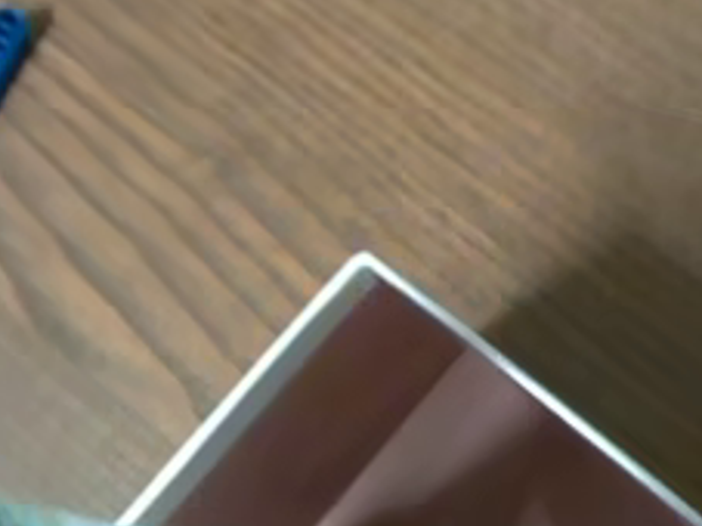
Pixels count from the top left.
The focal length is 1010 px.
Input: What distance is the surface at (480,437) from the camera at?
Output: 27.3 centimetres
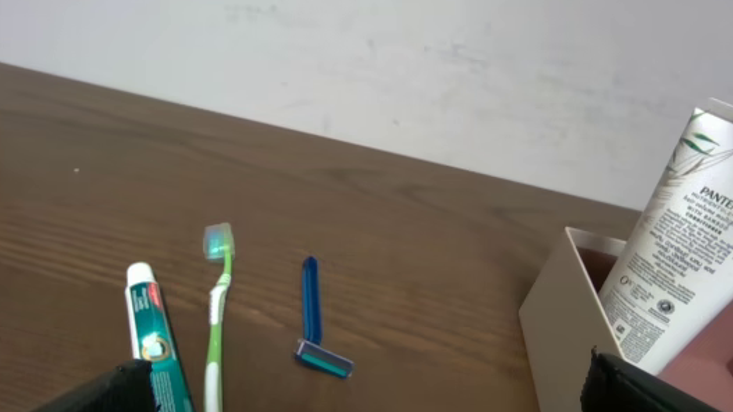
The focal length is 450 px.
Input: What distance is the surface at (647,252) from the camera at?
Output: 25.4 centimetres
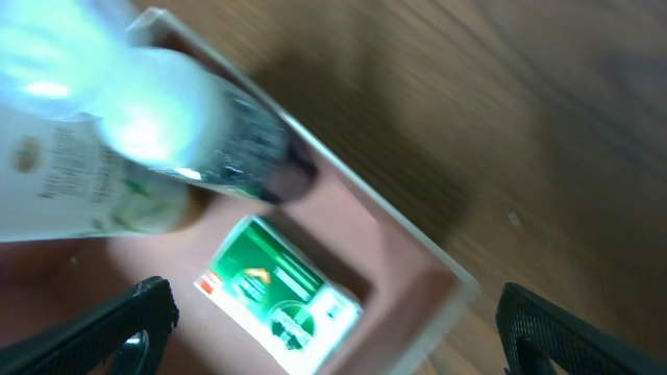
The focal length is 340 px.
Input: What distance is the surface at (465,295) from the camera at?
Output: 13.5 centimetres
